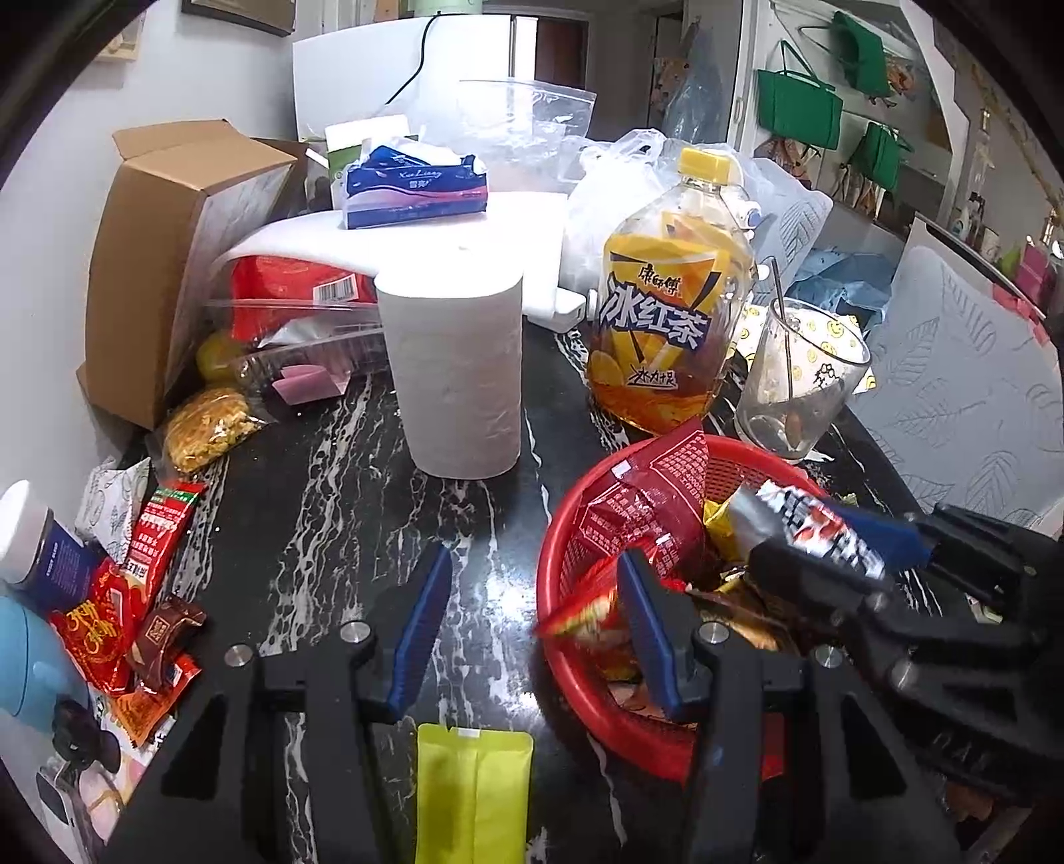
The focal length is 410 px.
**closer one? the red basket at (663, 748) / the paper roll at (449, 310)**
Closer: the red basket

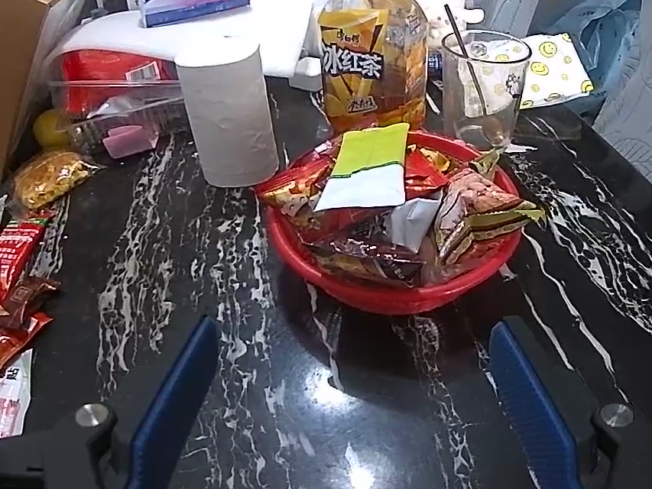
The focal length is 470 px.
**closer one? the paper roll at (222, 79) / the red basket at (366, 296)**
Closer: the red basket

